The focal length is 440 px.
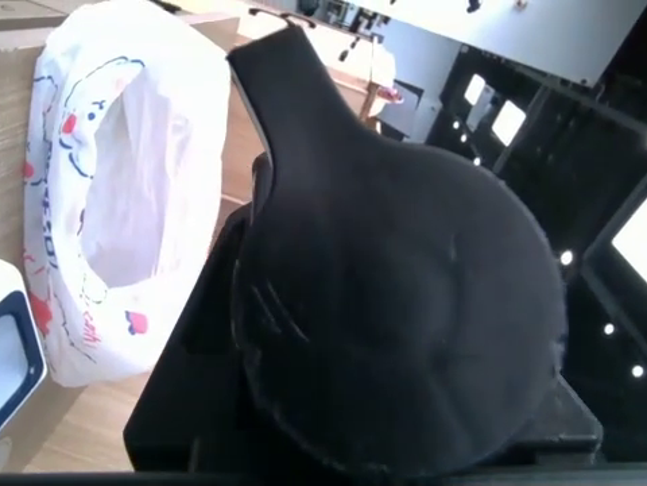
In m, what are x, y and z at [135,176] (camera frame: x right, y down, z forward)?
(-0.210, -0.075, 0.476)

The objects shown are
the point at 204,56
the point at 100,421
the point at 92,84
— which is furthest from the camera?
the point at 100,421

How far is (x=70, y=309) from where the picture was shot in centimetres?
34.0

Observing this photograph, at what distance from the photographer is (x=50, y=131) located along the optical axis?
291mm

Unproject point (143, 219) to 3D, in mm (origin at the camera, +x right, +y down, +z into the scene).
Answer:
(-210, -27, 497)

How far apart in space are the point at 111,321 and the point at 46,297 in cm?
5.6

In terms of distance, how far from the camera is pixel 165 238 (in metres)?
0.51

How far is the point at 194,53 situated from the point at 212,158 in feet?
0.39

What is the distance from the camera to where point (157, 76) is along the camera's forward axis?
378 millimetres

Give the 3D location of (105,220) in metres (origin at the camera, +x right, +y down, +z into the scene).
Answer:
(-0.244, -0.025, 0.474)

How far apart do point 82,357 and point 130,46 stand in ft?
0.90

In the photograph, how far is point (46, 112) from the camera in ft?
0.95

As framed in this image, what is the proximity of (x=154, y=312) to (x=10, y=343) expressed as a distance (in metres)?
0.21

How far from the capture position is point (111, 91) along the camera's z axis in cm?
28.7

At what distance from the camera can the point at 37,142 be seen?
30.2 centimetres

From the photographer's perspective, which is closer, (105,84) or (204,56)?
(105,84)

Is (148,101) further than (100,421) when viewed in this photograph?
No

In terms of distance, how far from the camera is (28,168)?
31.1 centimetres

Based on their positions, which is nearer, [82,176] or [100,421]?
[82,176]

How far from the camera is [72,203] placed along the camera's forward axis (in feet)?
0.98

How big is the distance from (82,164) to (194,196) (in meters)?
0.20

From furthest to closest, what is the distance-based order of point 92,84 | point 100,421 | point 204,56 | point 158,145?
point 100,421, point 158,145, point 204,56, point 92,84

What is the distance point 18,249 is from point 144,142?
17.3 cm
